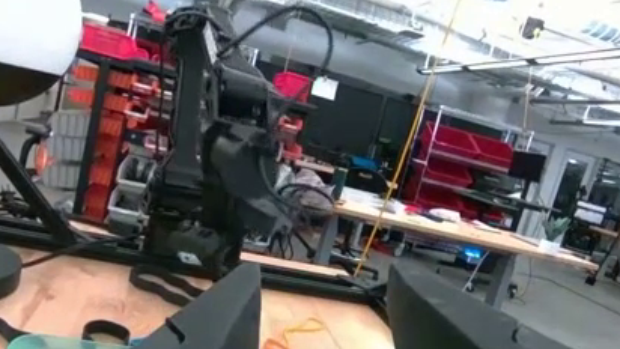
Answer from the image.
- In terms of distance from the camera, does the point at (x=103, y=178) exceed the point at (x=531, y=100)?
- No
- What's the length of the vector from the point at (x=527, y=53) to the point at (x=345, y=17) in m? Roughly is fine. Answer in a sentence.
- My estimate is 2.0 m.
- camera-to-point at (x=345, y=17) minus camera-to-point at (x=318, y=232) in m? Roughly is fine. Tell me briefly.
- 2.1 m, approximately.
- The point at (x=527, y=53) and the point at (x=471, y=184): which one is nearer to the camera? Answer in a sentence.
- That's the point at (x=471, y=184).
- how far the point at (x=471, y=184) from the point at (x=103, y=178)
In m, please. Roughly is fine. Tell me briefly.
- Best guess: 3.2 m.
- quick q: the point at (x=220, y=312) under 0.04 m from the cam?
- No
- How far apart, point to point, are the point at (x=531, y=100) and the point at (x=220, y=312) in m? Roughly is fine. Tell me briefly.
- Approximately 6.3 m.
